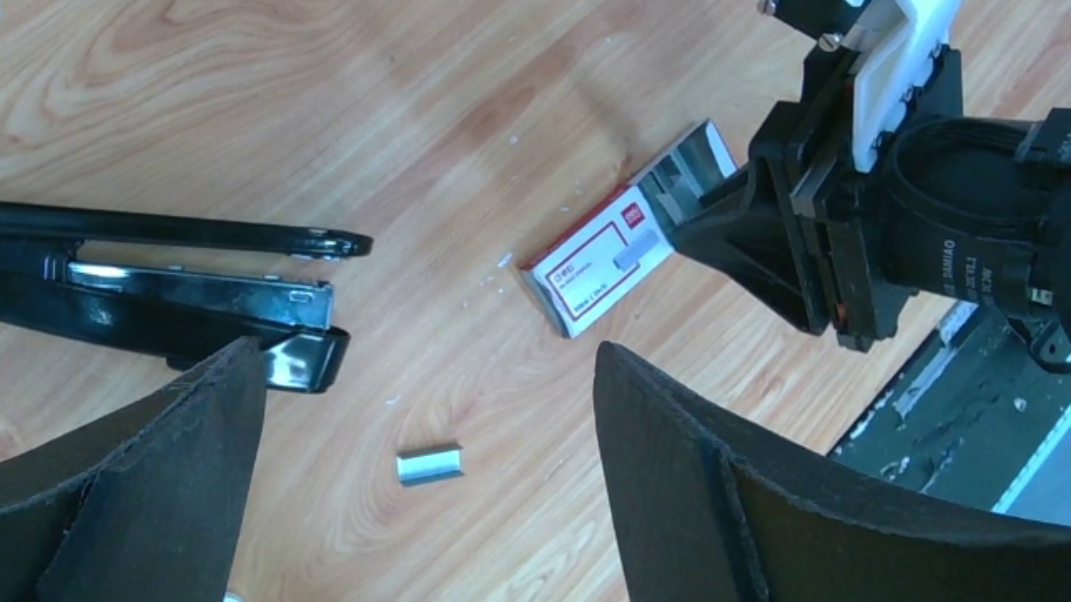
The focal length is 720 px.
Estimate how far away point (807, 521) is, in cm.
6.6
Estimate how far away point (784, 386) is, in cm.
38.5
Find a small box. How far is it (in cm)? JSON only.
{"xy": [589, 268], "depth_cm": 32.6}
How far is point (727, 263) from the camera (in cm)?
30.6
